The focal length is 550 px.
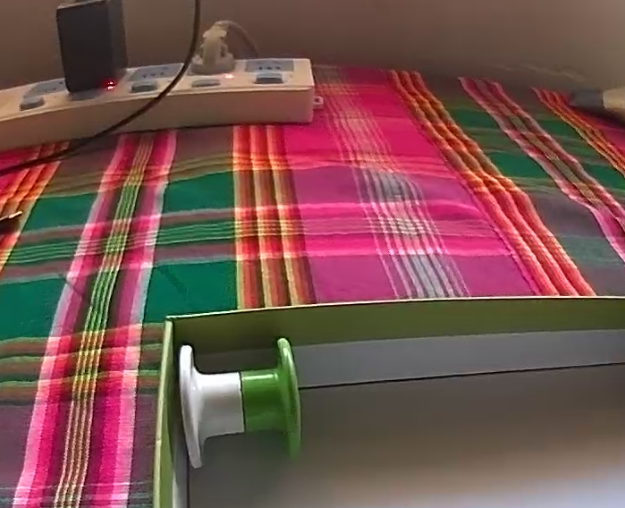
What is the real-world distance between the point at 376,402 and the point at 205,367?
0.056 m

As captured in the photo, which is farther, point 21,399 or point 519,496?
point 21,399

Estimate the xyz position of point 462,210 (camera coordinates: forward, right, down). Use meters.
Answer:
(0.277, 0.076, -0.024)

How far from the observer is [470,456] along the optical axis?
155mm

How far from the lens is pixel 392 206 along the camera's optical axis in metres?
0.275

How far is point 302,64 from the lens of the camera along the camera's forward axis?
0.389 m

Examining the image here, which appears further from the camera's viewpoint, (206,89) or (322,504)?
(206,89)

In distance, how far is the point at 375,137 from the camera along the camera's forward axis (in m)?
0.347

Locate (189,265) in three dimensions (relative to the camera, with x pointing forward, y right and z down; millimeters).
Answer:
(229, -52, 3)

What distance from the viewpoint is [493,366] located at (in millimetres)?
179

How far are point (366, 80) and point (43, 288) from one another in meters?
0.319

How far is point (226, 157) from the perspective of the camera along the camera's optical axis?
1.022ft

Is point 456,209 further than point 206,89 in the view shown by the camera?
No

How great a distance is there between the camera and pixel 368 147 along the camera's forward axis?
0.334 m

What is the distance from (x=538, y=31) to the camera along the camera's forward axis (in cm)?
48.5

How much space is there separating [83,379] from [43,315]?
44mm

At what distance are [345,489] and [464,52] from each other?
46.1cm

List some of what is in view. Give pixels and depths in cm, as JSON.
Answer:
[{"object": "power strip", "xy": [139, 98], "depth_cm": 33.9}, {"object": "shallow green-rimmed white box", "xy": [434, 313], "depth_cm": 16.4}]
